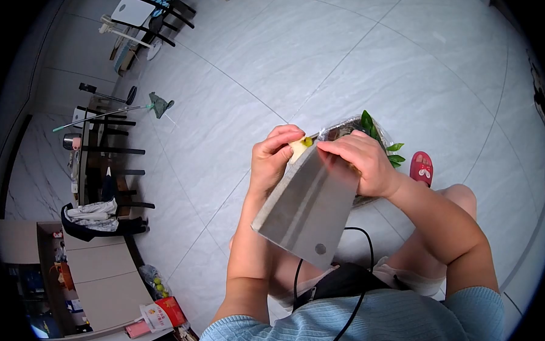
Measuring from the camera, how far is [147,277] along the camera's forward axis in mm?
1441

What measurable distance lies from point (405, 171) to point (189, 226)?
51.96 inches

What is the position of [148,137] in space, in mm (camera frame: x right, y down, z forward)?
(-1277, -346, 1612)

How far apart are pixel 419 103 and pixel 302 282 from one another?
0.845 metres

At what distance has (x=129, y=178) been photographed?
6.122 ft

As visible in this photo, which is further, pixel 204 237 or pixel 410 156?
pixel 204 237

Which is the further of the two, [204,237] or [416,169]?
[204,237]

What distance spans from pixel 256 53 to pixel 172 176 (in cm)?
107.4

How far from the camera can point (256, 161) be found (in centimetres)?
31.5

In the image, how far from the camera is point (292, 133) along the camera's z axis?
11.31 inches

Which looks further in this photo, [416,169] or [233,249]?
[416,169]

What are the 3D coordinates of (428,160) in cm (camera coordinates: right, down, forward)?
(63.5, -4.5, 57.0)

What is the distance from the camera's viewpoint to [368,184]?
0.243 metres

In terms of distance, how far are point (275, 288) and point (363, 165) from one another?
0.370m

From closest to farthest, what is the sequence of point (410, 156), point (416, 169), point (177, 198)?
point (416, 169)
point (410, 156)
point (177, 198)

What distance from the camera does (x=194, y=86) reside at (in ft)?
4.171

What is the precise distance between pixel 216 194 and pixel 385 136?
937mm

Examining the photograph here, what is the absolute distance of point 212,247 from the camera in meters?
1.061

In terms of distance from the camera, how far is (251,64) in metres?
1.024

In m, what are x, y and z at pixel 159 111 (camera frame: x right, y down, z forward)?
(-1.071, -0.564, 1.490)

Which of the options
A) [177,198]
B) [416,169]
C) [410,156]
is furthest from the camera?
[177,198]

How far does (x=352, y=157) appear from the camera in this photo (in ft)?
0.783

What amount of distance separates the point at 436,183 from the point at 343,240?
0.470m
